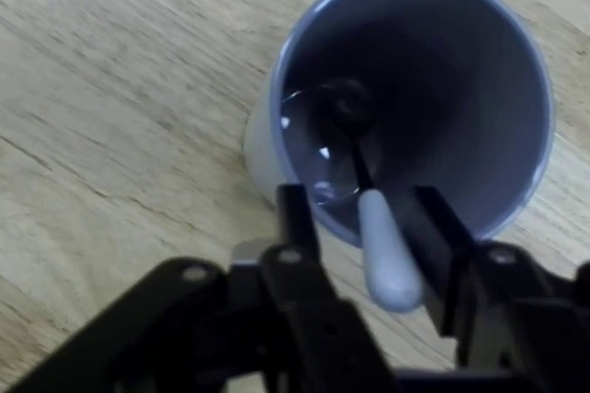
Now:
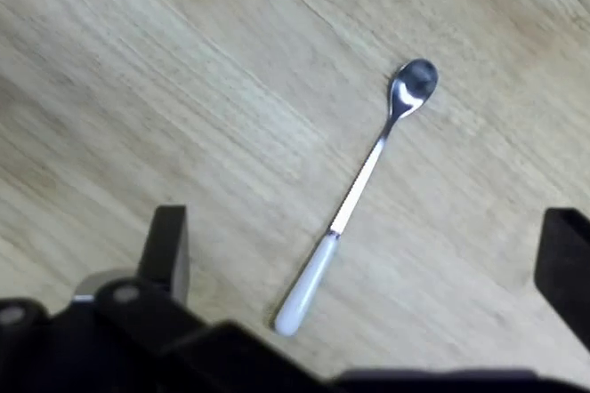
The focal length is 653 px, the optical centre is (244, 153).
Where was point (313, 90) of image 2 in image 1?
out of view
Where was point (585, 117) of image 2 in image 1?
out of view
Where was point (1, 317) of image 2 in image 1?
on the gripper
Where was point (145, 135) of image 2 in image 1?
hidden
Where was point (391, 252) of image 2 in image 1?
out of view
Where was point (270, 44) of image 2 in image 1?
out of view
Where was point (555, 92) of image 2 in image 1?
out of view
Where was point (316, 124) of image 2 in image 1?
out of view
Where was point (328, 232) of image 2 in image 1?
out of view
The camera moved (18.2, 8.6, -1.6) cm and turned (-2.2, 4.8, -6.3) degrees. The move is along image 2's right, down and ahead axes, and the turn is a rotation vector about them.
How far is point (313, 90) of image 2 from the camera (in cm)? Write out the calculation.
Same point in image 1: out of view, so can't triangulate
Depth ≈ 37.1 cm
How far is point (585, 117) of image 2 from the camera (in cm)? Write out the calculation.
Same point in image 1: out of view, so can't triangulate
Depth ≈ 40.8 cm
